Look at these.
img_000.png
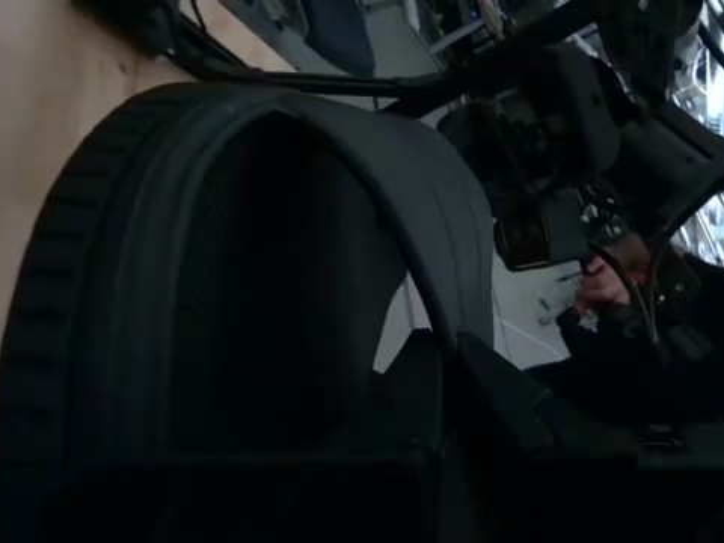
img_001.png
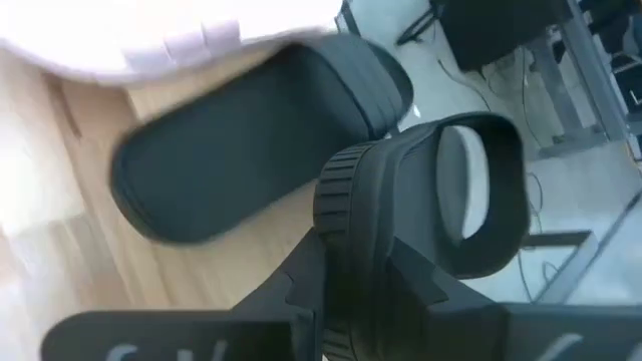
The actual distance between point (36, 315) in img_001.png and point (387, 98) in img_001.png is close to 27.0 cm.
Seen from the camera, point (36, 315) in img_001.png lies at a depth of 19.1 cm.
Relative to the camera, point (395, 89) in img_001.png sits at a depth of 27.1 cm.
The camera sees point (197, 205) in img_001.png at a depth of 18.5 cm.
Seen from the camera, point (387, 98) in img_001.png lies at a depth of 25.4 cm.
